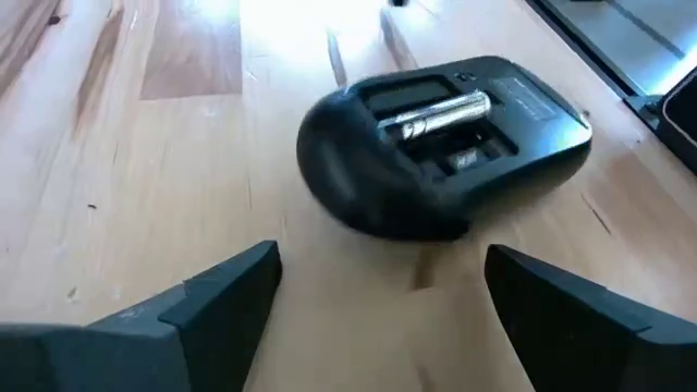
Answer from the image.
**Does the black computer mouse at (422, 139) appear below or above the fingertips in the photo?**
above

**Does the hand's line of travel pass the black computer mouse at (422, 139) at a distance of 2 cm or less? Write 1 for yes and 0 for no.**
0

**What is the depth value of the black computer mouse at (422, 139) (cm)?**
10.2

